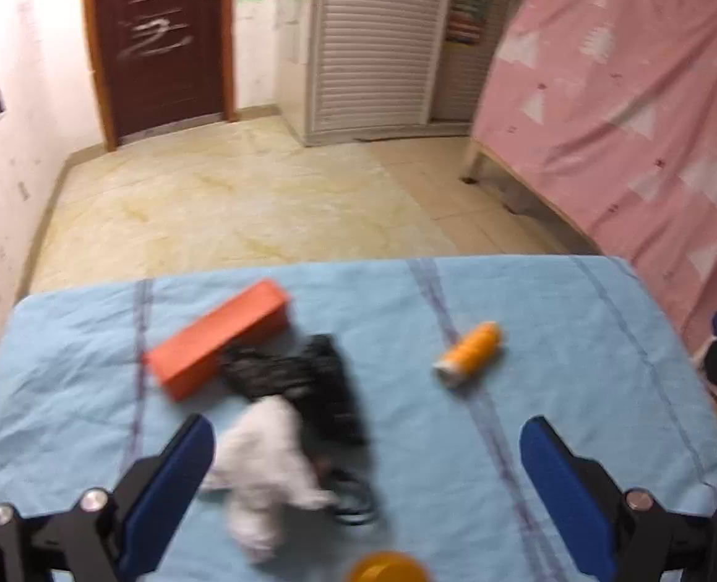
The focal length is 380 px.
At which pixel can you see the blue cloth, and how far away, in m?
[577, 362], 0.240 m

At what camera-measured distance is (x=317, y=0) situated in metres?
1.42

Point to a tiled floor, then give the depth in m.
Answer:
(249, 208), 1.602 m

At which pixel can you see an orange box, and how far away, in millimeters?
(218, 347), 197 millimeters

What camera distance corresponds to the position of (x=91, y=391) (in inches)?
7.31

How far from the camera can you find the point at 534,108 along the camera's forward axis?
4.535ft

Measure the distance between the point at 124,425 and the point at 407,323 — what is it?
189mm

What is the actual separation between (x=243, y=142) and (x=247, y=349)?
7.087 ft

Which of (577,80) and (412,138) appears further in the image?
(412,138)

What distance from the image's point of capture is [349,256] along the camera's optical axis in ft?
4.70

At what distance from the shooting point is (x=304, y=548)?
0.485 ft

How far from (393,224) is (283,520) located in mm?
1507

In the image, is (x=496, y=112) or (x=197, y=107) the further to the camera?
(x=197, y=107)

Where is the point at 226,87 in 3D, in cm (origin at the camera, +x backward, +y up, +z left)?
(-210.2, 132.2, 84.8)

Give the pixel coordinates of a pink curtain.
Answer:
(670,84)

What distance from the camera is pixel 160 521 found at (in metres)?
0.07

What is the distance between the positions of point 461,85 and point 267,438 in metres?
2.55

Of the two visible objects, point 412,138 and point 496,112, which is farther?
point 412,138

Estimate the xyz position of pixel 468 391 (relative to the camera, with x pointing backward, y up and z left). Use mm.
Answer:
(-219, -60, -67)

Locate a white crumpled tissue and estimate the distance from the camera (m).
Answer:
[268,461], 0.129 m

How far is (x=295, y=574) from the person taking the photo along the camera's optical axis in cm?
13.8

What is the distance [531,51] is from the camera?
1298 millimetres

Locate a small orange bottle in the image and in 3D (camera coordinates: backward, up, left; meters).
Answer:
(469,353), at (-0.220, -0.037, -0.067)
